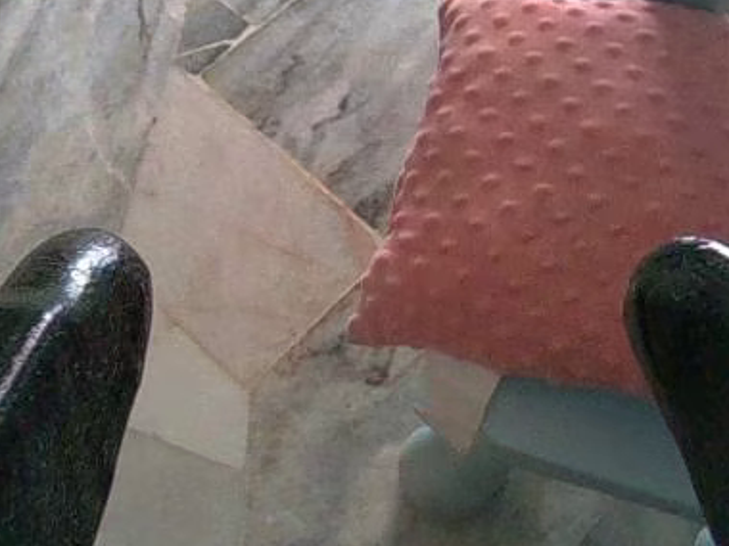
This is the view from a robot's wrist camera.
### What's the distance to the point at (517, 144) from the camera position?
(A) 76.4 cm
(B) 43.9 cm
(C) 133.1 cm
(B)

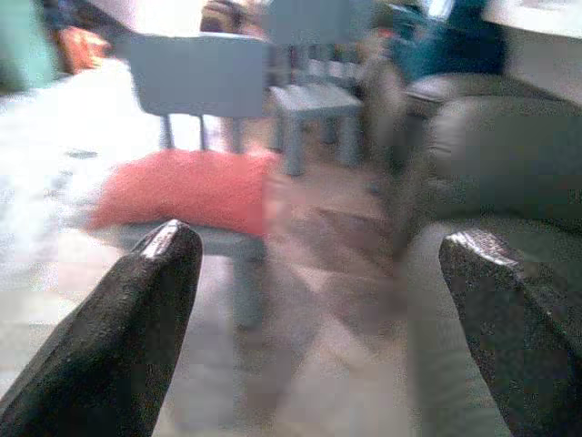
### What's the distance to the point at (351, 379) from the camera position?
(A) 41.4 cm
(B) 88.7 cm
(B)

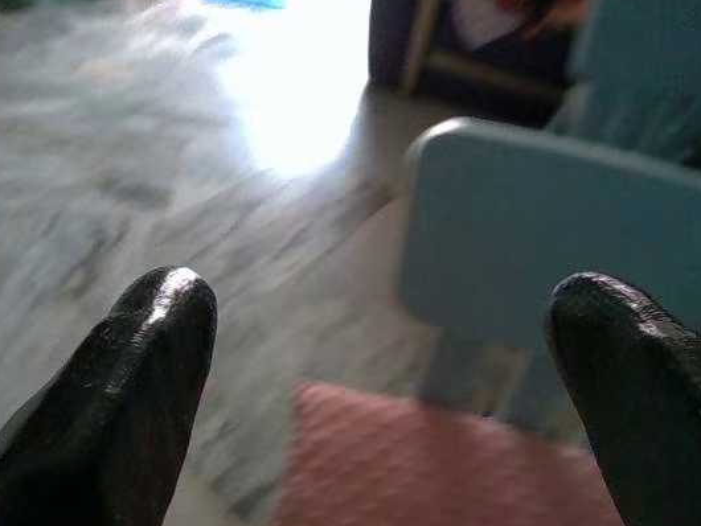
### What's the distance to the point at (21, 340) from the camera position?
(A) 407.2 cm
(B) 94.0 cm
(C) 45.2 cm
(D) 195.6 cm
(B)

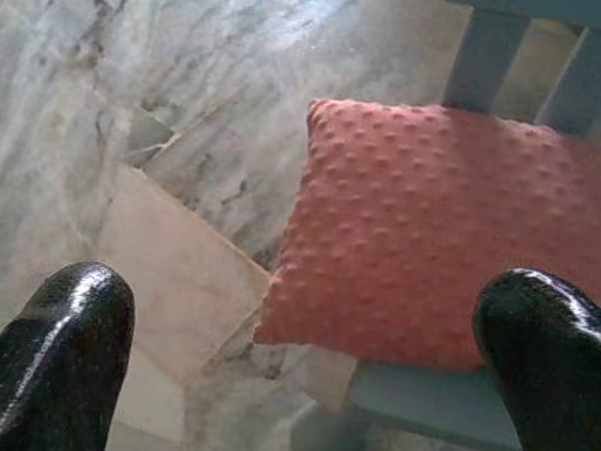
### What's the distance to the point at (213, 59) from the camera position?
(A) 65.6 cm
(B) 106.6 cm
(B)

